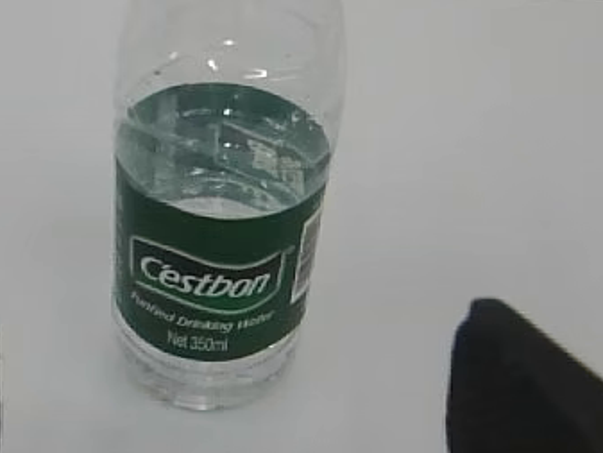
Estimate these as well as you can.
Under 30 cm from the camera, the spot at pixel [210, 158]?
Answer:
Yes
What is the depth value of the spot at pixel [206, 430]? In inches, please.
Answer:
It's about 10.5 in away.
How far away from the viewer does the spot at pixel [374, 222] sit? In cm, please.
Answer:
I'd estimate 34.8 cm.
